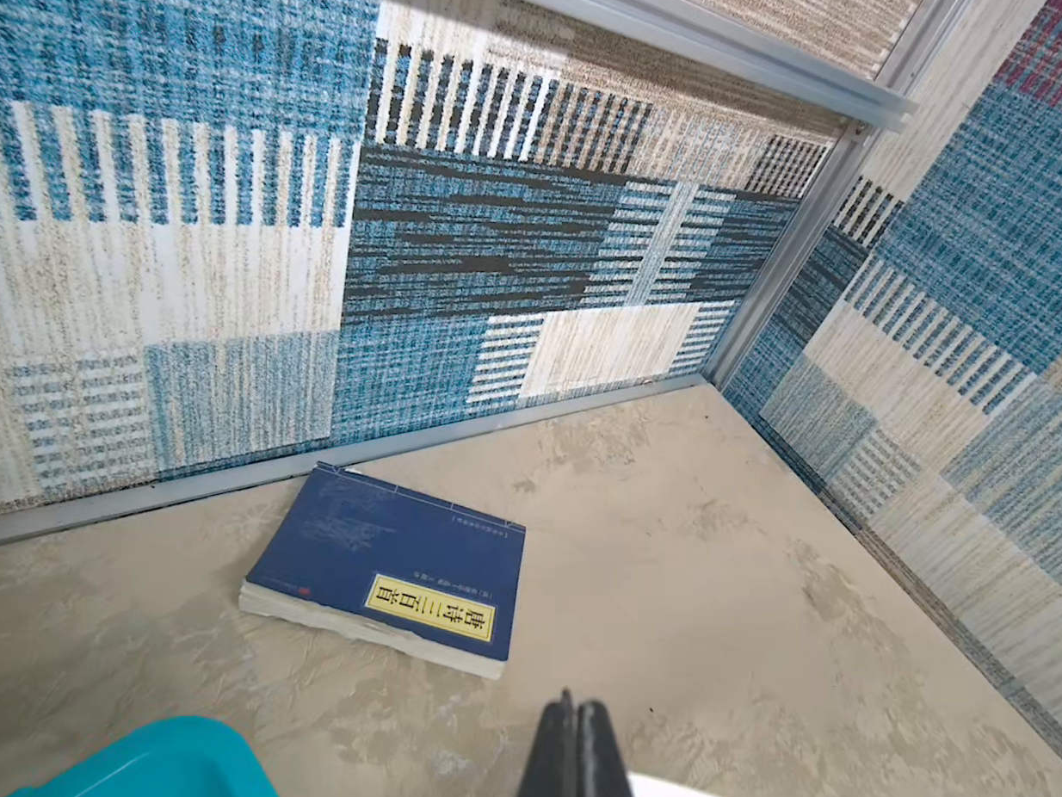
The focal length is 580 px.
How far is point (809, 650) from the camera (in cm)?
54.9
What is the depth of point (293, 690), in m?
0.370
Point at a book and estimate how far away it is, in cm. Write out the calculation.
Position in the image: (383, 565)
Opposite edges: (274, 534), (516, 601)
Apparent span = √((516 - 274)² + (601 - 534)²) = 251 px
Physical span ≈ 18.3 cm
Depth = focal length × physical span / apparent span = 580 × 18.3 / 251 = 42.3 cm
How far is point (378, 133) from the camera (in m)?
0.389
